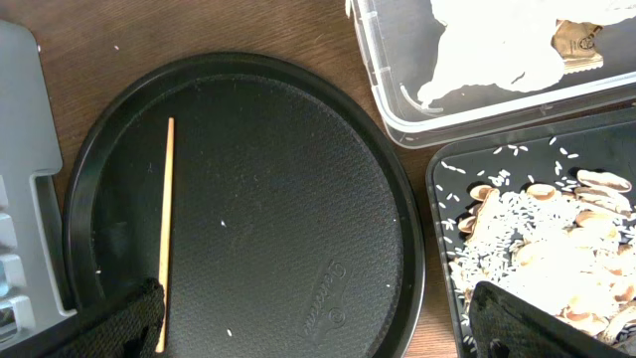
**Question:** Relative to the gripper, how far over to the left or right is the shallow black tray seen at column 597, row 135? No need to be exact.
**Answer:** right by 21 centimetres

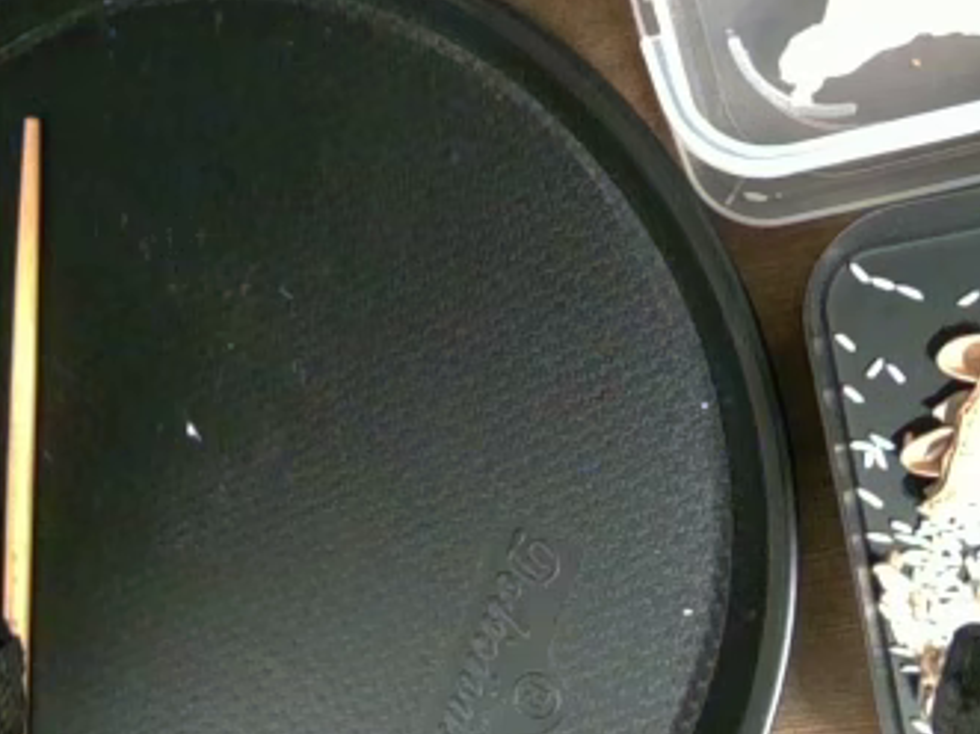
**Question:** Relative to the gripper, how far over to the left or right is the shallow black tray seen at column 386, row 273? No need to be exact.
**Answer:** left by 3 centimetres

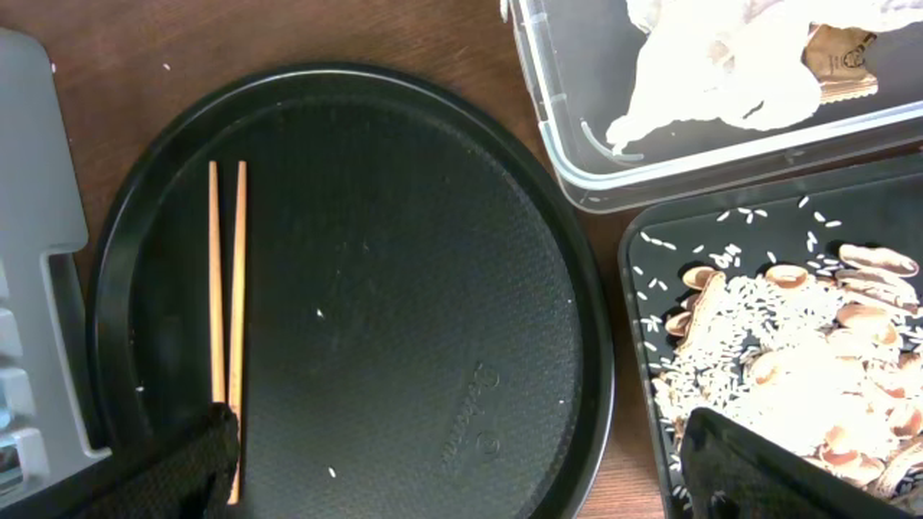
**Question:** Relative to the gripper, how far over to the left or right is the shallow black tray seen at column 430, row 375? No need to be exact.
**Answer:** left by 2 centimetres

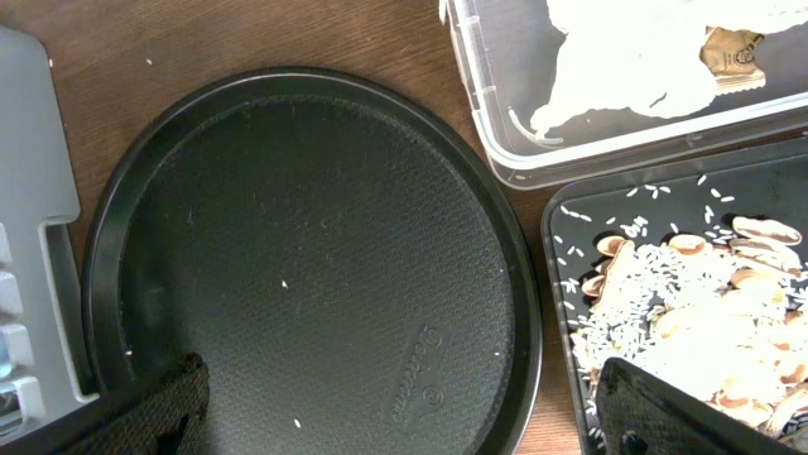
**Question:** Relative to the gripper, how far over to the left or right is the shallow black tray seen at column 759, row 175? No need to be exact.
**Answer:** right by 21 centimetres

